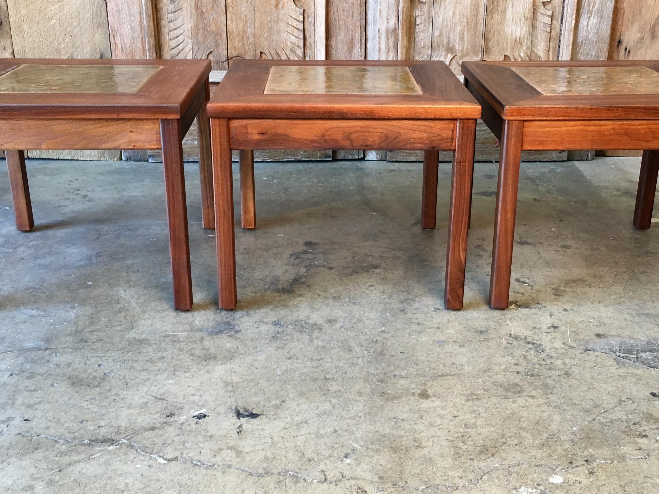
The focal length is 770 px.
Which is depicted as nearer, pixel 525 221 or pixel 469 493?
pixel 469 493

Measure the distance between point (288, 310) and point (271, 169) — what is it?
1257 mm

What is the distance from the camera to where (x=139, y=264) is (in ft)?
7.59

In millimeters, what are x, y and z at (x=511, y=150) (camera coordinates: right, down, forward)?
(446, -236, 1879)

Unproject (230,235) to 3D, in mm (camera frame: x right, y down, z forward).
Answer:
(-251, -29, 1981)

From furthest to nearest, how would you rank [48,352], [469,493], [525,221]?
[525,221] → [48,352] → [469,493]

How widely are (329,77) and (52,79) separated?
75cm

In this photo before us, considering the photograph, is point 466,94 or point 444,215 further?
point 444,215

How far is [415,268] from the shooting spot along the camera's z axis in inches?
90.0

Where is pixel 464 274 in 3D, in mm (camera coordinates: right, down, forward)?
(365, 73, 2082)

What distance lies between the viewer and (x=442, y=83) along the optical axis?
6.77 ft

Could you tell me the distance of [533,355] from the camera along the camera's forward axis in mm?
1831

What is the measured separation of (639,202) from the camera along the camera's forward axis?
8.37 feet

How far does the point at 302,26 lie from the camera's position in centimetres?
302

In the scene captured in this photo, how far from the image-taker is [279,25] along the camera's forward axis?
9.90 ft

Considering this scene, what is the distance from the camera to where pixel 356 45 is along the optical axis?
3.04 meters

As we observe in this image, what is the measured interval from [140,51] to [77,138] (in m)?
1.30

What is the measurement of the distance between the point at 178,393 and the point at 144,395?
72 mm

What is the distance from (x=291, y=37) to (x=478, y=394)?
6.02ft

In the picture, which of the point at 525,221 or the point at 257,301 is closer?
the point at 257,301

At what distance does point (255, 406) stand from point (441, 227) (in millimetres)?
1167

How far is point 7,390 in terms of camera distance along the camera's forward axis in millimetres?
1698

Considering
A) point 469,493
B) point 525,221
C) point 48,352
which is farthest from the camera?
point 525,221
